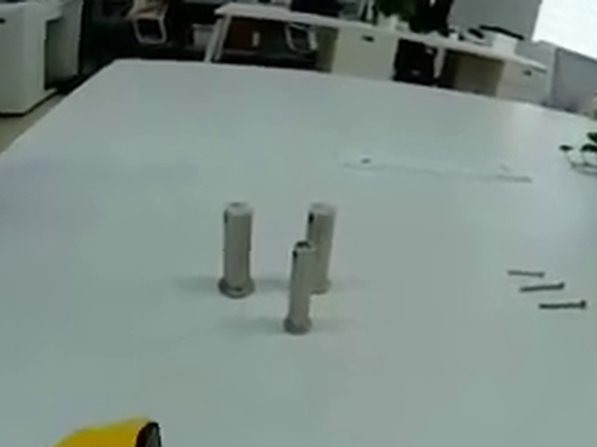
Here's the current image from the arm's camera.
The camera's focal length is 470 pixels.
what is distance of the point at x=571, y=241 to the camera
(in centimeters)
46.6 cm
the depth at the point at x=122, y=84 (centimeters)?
83.5 cm
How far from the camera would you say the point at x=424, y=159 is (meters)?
0.640 m
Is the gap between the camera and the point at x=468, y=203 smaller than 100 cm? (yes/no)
yes
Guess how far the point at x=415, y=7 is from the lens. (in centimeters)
319.6 cm
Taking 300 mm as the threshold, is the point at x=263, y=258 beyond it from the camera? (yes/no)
yes
